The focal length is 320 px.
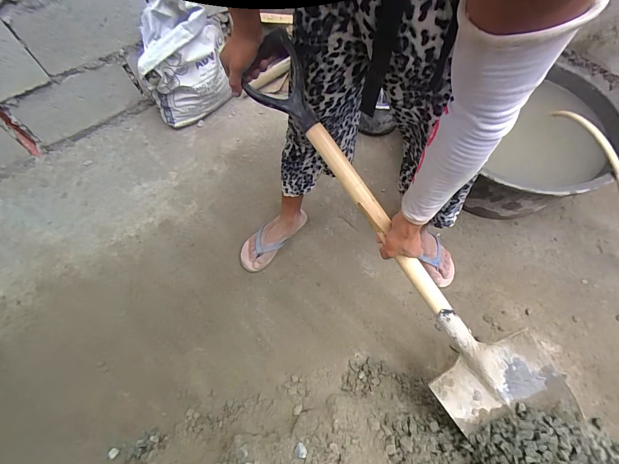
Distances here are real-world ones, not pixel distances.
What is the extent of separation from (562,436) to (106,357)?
1114 millimetres

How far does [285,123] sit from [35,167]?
1.01 metres

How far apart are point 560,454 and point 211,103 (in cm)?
148.3

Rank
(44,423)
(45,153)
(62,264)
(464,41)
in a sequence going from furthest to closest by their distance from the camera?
(45,153) → (62,264) → (44,423) → (464,41)

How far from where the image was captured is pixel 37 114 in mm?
1207

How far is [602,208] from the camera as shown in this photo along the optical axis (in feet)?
3.69

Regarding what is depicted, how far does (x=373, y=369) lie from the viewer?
875mm

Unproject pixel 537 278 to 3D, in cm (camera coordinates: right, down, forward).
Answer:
(72.3, 14.7, 101.7)

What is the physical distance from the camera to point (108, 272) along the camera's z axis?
3.489ft

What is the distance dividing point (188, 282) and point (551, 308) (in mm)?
1117

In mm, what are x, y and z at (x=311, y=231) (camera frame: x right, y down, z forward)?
(7, -1, 1103)

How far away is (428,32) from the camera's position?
19.00 inches

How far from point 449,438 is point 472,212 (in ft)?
2.34

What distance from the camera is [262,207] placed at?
1.17m

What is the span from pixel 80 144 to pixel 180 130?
0.43 meters

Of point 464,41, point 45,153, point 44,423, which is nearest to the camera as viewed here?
point 464,41

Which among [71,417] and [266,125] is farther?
[266,125]

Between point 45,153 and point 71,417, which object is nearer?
point 71,417

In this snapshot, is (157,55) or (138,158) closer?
(157,55)

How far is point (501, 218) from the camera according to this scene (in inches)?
43.40

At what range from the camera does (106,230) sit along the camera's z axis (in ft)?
3.76

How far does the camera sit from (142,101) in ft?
4.58

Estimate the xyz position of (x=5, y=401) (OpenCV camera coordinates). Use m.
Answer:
(-0.830, 0.463, 0.876)
